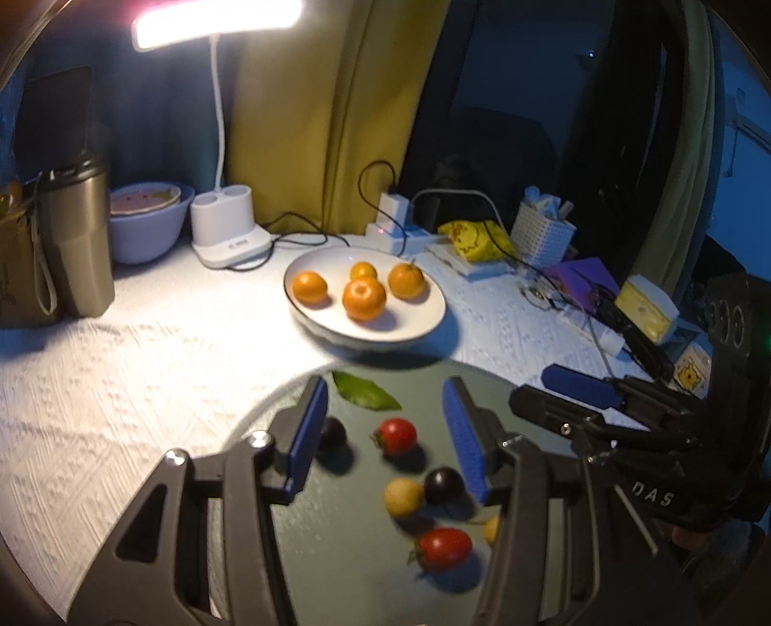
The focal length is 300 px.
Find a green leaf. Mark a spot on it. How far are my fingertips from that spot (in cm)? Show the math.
Where the fingertips would meet: at (382, 388), depth ≈ 13.1 cm
Green leaf: at (364, 390), depth ≈ 23.3 cm
Forward = object depth - fingertip depth = 23.3 - 13.1 = 10.2 cm
Right of the fingertips ≈ -1.5 cm
Down from the fingertips ≈ 3.0 cm
Total distance = sqrt(forward^2 + right^2 + down^2) = sqrt(10.2^2 + (-1.5)^2 + 3.0^2) = 10.7 cm
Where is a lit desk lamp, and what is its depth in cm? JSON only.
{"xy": [227, 236], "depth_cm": 35.2}
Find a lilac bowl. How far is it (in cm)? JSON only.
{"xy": [145, 222], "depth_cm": 23.8}
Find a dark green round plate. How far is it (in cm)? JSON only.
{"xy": [347, 554], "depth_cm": 12.9}
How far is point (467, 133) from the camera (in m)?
0.499
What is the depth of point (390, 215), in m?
0.447
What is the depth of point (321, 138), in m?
0.346
